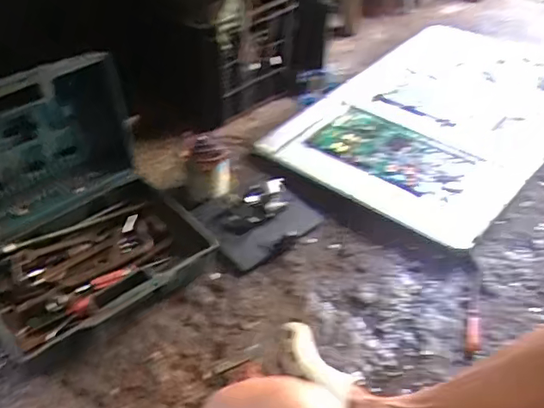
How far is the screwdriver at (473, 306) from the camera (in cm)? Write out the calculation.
Edge pixels: (473, 256), (471, 357)
Physical size across the view ≈ 18.8 cm
Size in the image = √((473 - 471)² + (357 - 256)²) = 101 px
Focal length ≈ 510 px
Depth = focal length × physical size / size in the image = 510 × 18.8 / 101 = 94.9 cm
